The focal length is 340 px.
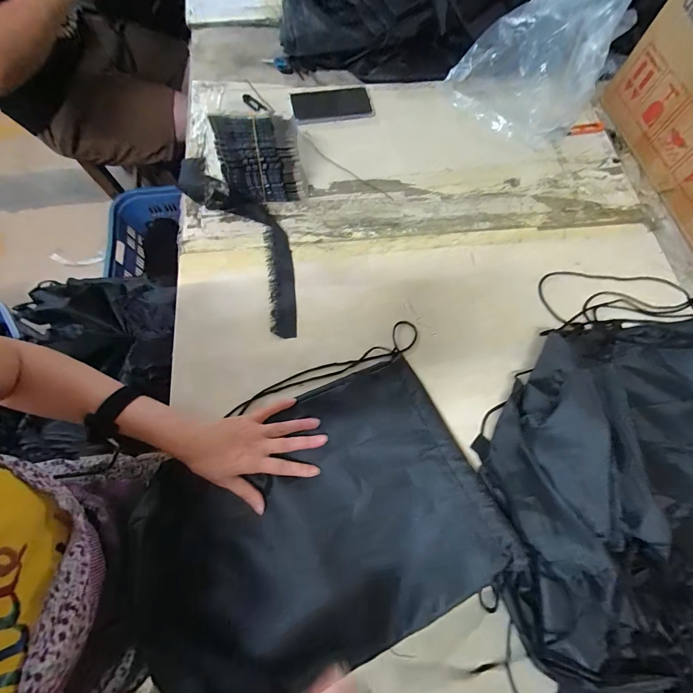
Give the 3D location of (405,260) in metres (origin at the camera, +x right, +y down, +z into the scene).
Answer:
(0.093, -0.136, 0.535)

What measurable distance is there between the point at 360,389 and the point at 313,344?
0.311 feet

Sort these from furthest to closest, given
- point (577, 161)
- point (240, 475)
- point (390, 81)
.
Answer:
point (390, 81)
point (577, 161)
point (240, 475)

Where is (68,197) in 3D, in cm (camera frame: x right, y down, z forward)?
(-116.6, -62.5, 142.4)

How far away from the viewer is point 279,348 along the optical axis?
1.581ft

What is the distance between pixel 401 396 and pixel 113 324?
613 millimetres

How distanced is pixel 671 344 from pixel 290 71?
831 mm

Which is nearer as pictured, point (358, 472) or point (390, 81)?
point (358, 472)

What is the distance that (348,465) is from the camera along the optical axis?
436mm

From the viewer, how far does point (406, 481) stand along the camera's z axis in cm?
42.8

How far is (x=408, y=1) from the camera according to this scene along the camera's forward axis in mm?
646

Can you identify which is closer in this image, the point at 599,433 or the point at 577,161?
the point at 599,433

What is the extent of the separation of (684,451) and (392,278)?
44.7 cm

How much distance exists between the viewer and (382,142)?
2.119 ft

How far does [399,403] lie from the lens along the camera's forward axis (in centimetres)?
45.2

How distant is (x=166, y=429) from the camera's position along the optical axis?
0.39 meters

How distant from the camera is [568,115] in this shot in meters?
0.62

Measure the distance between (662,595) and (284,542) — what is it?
422 mm

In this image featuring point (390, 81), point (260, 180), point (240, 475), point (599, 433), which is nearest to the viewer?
point (599, 433)

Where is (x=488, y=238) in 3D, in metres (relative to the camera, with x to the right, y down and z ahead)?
(0.234, -0.178, 0.558)

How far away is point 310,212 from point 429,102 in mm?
347

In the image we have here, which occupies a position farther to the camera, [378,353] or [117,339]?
[117,339]

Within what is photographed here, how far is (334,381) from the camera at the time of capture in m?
0.47
